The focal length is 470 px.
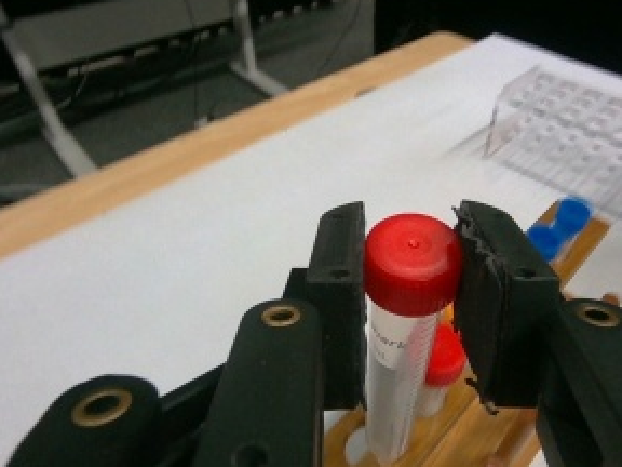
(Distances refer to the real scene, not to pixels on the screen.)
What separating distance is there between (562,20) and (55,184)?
4.884 ft

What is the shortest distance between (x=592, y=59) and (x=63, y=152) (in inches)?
61.25

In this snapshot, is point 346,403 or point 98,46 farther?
point 98,46

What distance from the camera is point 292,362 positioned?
6.1cm

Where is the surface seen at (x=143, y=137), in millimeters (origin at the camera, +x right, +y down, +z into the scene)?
(-575, -336, 1707)

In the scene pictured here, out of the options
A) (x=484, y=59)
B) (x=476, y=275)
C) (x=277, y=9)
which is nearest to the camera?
(x=476, y=275)

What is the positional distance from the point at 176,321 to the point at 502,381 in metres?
0.30

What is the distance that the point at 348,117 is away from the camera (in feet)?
1.74

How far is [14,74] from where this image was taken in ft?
6.21

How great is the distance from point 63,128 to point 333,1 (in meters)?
1.69

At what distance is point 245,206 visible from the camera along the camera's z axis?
1.402 ft

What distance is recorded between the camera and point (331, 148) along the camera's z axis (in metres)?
0.49

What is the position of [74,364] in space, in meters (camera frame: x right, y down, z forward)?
(-0.151, 0.084, 0.323)

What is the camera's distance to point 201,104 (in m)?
1.85

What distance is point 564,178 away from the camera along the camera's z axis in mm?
421

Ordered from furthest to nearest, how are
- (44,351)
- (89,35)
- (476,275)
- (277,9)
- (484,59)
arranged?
1. (277,9)
2. (89,35)
3. (484,59)
4. (44,351)
5. (476,275)

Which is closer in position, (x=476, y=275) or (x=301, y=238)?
(x=476, y=275)

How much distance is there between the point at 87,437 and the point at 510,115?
47.8 cm

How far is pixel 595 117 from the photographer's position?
380 millimetres

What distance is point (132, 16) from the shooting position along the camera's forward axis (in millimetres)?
1660

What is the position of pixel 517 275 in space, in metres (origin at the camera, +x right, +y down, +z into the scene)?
(0.031, 0.006, 0.068)

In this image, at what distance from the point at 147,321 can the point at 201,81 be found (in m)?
1.82

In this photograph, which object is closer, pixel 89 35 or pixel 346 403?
pixel 346 403
